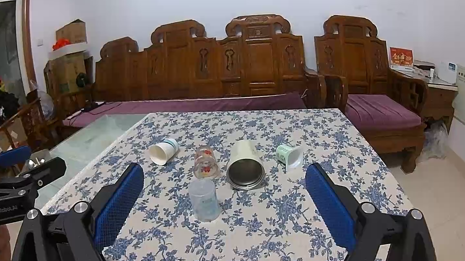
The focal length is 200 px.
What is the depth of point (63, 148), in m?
0.725
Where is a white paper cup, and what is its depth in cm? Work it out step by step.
Pixel: (162, 150)
Edge pixels: (160, 141), (169, 160)
Size in the image = √((169 − 160)² + (160 − 141)²) = 21 px
Real size ≈ 6.5 cm
Depth = focal length × real size / size in the image = 200 × 6.5 / 21 = 61.9 cm
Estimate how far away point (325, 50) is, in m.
1.418
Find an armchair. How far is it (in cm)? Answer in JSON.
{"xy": [382, 115], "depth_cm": 90.7}
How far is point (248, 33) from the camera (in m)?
1.532
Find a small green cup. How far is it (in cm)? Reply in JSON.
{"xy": [289, 155], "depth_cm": 50.6}
